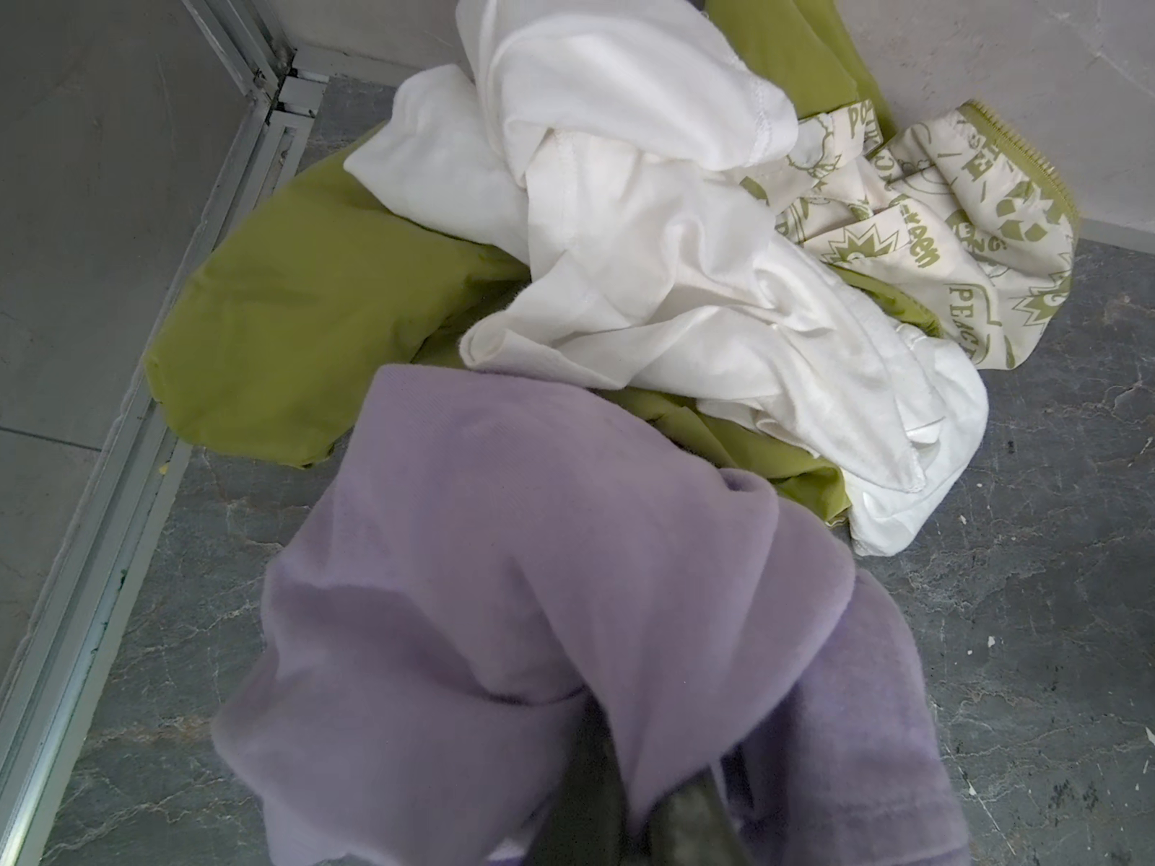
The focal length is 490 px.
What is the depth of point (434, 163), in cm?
21.0
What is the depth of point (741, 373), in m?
0.192
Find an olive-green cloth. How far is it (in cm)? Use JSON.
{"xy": [329, 286], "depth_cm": 20.0}
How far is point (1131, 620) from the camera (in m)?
0.311
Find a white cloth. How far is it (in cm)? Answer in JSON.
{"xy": [670, 299], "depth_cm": 19.8}
